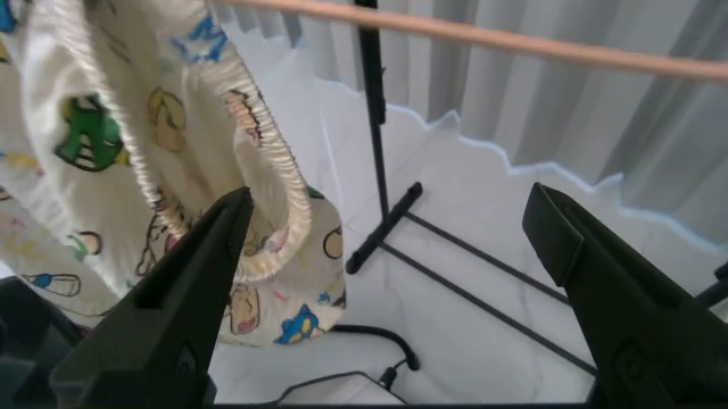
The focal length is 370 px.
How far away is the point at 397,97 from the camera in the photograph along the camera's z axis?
1544 millimetres

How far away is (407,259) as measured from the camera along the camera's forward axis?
3.796 ft

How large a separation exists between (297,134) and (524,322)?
3.583 feet

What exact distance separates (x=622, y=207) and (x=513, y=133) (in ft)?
1.392

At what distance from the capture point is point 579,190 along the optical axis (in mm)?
1251

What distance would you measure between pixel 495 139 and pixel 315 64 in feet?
2.864

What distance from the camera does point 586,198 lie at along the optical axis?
1.233 m

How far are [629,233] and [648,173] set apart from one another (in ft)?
0.656

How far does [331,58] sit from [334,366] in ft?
4.127

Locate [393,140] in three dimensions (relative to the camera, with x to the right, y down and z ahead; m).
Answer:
(0.119, -0.261, 1.478)

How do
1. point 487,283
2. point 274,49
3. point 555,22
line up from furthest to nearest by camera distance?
point 274,49 → point 487,283 → point 555,22

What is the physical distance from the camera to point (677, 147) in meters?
0.965

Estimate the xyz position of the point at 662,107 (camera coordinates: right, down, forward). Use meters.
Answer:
(0.790, -0.259, 0.958)

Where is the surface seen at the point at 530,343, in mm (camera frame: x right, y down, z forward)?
(450, 373, 982)

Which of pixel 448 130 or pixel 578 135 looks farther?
pixel 448 130

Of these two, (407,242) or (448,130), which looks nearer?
(407,242)

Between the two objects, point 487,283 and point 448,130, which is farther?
point 448,130

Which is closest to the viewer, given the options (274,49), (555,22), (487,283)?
(555,22)

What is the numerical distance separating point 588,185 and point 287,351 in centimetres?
111.4

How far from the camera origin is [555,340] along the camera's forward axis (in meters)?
0.980

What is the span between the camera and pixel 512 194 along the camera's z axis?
1.272 m

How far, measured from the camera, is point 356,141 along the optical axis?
149.1 cm

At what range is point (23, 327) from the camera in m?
0.347
